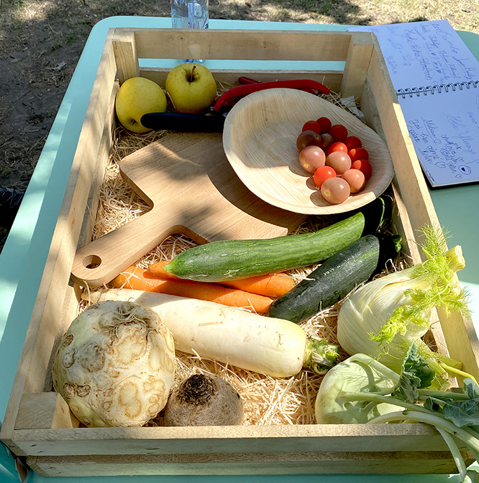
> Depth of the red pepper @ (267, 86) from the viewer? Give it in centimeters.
~107.1 cm.
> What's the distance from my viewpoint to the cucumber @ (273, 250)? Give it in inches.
~34.3 in.
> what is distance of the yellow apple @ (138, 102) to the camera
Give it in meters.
~1.029 m.
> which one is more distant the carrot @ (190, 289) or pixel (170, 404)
The carrot @ (190, 289).
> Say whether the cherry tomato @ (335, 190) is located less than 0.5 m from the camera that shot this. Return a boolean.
False
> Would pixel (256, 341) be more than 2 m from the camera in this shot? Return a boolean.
False
